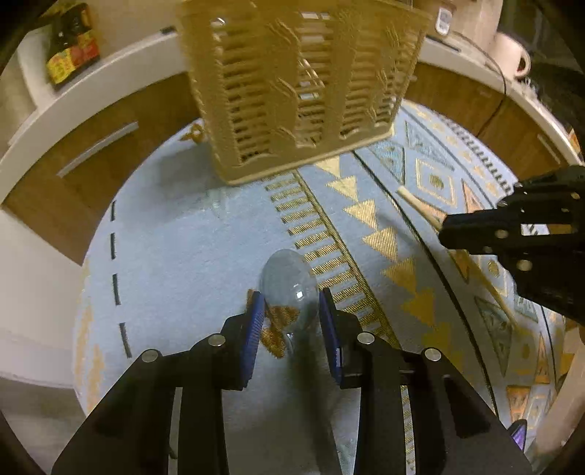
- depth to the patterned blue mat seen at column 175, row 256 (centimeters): 14.9
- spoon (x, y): column 290, row 289
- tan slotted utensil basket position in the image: column 303, row 84
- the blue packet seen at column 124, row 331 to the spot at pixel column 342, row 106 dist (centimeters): Not found.
